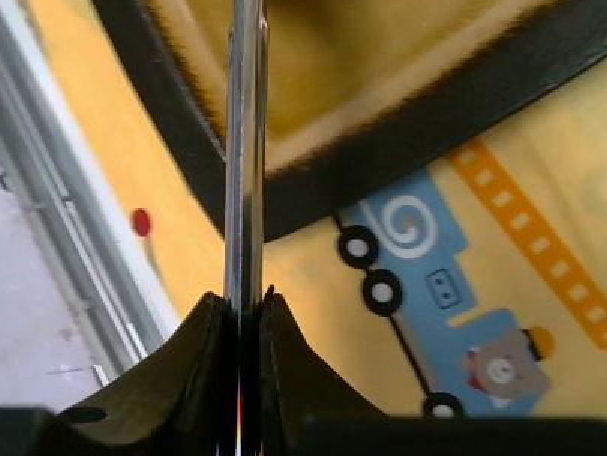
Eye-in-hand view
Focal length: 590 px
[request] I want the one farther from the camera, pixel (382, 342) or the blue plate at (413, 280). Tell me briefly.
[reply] This image doesn't seem to have a blue plate in it.
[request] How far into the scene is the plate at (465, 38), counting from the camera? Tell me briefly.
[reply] The plate at (465, 38) has a depth from the camera of 202 mm.
